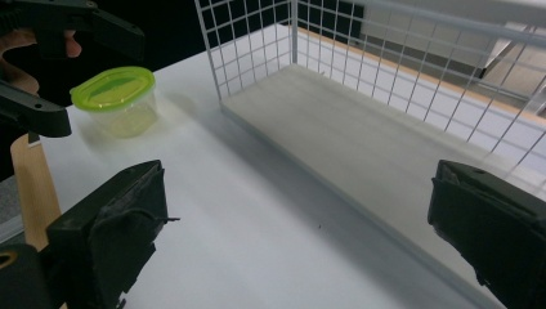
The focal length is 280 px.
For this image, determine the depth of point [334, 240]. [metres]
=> 0.26
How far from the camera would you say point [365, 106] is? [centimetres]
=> 37
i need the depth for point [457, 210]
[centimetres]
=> 8
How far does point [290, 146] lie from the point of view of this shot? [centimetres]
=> 33
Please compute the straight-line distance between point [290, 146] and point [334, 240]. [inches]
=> 5
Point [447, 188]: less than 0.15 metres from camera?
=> yes
